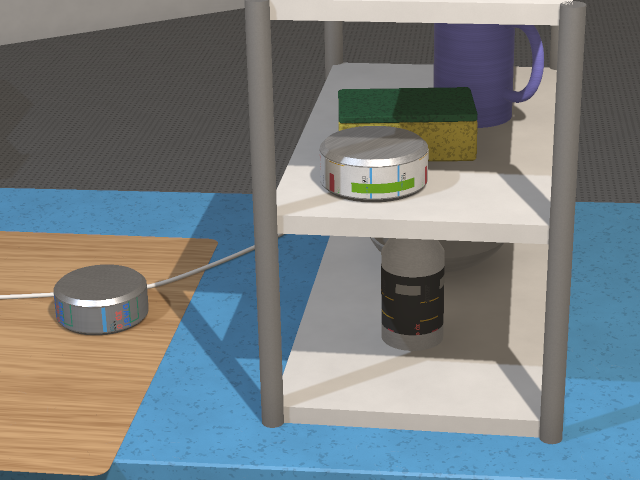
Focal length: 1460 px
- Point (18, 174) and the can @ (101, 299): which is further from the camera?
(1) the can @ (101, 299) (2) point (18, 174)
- 2
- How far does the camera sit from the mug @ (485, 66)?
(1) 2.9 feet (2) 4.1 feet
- 2
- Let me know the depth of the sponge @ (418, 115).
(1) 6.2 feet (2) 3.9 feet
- 2
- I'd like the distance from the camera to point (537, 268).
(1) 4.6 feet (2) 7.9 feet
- 1
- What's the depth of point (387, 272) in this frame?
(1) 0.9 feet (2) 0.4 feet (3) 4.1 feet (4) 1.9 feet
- 3
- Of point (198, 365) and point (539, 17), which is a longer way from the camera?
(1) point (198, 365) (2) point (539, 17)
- 1
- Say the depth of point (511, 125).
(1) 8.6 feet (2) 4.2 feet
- 2
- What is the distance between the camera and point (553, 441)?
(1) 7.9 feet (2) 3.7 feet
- 2
